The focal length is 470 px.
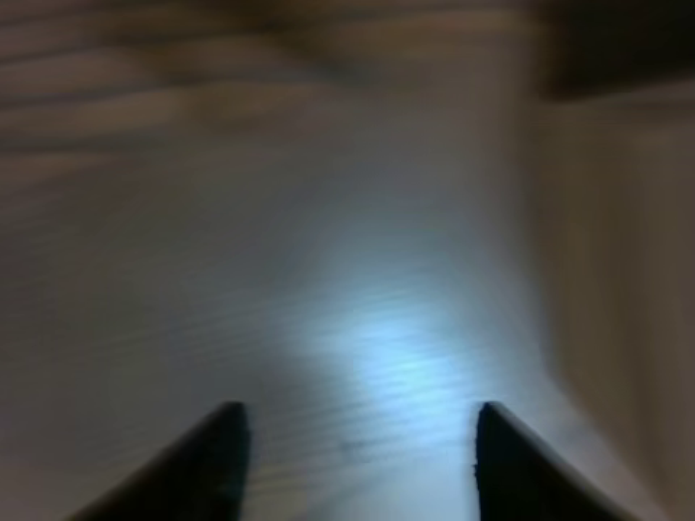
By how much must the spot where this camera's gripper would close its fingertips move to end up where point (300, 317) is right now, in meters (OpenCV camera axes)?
(-0.022, -0.009, 0.113)

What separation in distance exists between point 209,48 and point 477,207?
4.79 inches

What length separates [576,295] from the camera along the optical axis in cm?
21.6

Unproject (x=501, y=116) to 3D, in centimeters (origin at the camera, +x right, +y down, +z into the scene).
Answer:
(6.2, -5.8, 18.8)

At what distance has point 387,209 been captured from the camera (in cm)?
19.6

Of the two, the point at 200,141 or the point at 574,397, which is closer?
the point at 200,141

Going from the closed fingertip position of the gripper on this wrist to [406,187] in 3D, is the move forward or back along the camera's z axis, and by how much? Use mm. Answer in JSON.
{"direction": "forward", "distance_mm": 98}

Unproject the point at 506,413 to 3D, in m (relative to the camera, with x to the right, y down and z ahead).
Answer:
(0.080, 0.077, 0.234)

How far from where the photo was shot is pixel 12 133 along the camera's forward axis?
0.174 metres

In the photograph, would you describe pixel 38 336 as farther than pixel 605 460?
No

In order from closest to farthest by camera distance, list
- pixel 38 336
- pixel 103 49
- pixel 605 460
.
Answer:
pixel 103 49 → pixel 38 336 → pixel 605 460

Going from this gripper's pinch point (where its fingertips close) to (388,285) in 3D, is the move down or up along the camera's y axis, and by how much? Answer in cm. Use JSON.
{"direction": "up", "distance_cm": 2.3}

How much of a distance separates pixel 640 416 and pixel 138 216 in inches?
10.31

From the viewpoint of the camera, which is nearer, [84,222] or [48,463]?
[84,222]

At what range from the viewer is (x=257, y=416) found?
0.729 ft

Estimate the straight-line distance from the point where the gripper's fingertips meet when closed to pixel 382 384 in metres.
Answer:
0.131

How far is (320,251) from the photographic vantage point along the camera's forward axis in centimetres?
19.9

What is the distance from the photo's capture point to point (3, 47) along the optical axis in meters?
0.165

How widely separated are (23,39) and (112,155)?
0.046m

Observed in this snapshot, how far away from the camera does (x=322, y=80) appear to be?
177 mm

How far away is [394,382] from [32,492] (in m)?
0.180

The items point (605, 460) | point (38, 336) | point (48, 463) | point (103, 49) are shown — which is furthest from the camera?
point (605, 460)

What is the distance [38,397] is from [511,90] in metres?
0.241

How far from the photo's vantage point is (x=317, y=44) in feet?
0.569

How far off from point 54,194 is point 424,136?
14.6 centimetres

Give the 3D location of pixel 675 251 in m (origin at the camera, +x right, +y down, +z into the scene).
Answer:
(0.152, -0.004, 0.213)

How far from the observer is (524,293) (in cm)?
21.4
